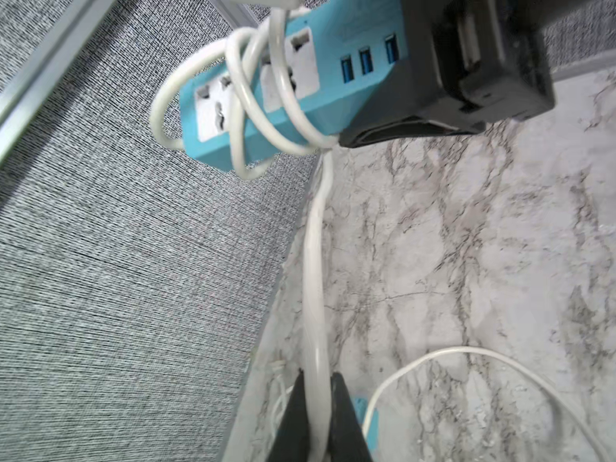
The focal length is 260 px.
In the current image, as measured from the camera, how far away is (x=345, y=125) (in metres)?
0.136

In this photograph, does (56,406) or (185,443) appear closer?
(56,406)

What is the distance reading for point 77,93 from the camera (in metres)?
0.382

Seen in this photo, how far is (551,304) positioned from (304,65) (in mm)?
359

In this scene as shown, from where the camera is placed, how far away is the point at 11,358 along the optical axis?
1.130 ft

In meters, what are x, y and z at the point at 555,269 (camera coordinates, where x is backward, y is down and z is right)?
(-0.303, 0.042, 0.292)

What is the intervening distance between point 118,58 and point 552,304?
0.667 metres

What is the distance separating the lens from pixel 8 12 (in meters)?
0.335

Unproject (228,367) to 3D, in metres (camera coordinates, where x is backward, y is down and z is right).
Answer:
(-0.549, 0.269, -0.166)

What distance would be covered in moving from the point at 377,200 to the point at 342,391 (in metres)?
0.459

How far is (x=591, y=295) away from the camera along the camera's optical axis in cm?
27.5

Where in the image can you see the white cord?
[313,262]

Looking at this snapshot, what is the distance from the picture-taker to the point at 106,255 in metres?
0.412

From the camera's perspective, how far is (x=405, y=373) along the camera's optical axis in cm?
35.6

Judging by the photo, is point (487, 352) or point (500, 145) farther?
point (500, 145)

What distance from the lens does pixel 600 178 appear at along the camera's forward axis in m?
0.311

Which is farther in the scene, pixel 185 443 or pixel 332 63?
pixel 185 443

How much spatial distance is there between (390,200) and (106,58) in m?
0.498
